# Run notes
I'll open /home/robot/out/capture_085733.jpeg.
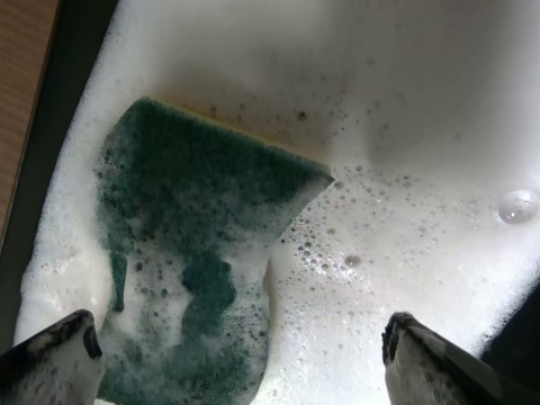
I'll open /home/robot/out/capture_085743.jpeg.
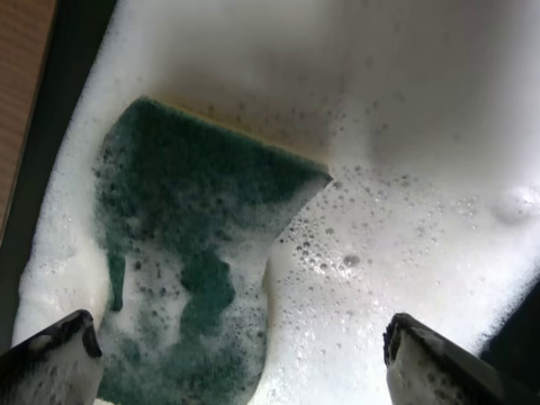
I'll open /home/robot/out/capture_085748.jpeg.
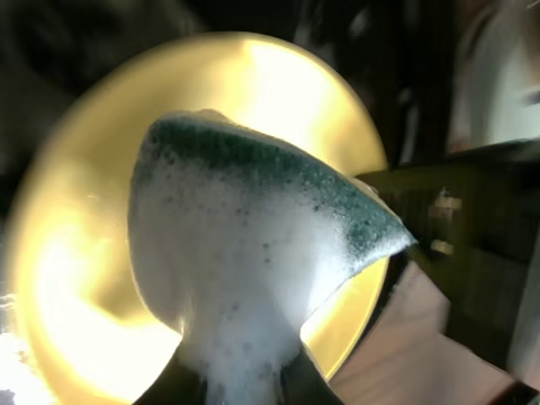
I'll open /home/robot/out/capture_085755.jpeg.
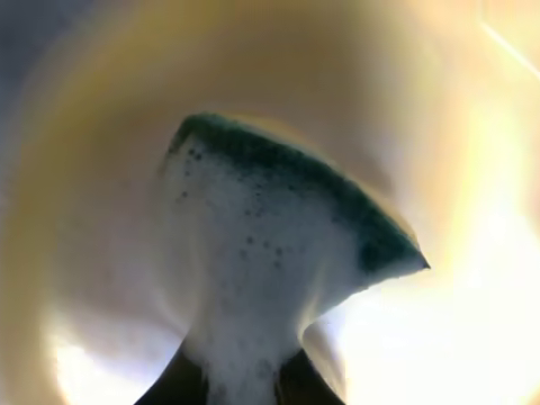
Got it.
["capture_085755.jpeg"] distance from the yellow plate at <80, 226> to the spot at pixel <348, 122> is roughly 80 mm
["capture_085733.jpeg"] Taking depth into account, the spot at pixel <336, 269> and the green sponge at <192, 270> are 57 mm apart.
